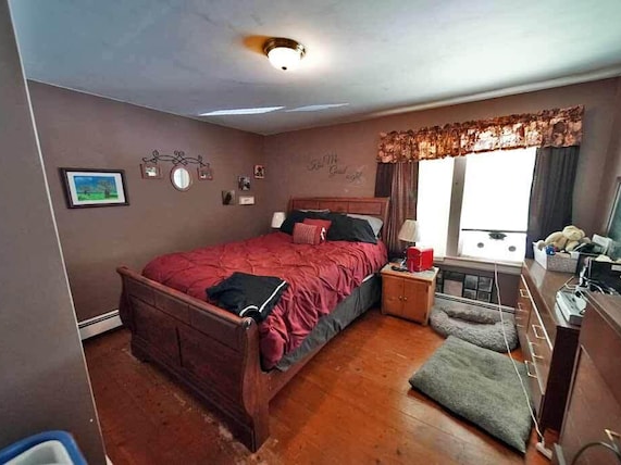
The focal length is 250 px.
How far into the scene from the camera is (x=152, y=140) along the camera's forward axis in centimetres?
278

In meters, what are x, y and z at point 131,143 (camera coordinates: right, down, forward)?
(-1.85, -0.92, 2.63)

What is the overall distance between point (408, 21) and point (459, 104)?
1.55 meters

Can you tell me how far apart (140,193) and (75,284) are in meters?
1.03

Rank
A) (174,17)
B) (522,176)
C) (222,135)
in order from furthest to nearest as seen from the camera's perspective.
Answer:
(222,135) > (522,176) > (174,17)

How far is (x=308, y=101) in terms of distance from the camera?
8.24 ft

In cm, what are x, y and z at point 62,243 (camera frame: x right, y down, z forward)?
(-222, 10, 230)

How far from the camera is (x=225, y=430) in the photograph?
1.50m

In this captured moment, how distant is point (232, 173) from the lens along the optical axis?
11.9ft

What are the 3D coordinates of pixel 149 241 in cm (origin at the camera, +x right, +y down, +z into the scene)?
(-181, 10, 285)

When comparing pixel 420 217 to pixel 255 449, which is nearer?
pixel 255 449

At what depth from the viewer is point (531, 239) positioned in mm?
2183

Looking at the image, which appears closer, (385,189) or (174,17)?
(174,17)

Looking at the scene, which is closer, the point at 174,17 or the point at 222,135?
the point at 174,17

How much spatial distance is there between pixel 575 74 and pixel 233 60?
2.61 metres

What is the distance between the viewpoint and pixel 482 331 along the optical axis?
2.14 meters

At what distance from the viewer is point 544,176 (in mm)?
2090

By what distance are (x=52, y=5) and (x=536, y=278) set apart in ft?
10.6

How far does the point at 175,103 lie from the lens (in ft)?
8.52

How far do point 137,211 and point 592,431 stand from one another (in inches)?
139

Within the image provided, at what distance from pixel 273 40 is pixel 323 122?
1885 mm

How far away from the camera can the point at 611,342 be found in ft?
2.30

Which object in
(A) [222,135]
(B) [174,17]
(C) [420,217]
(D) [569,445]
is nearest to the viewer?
(D) [569,445]
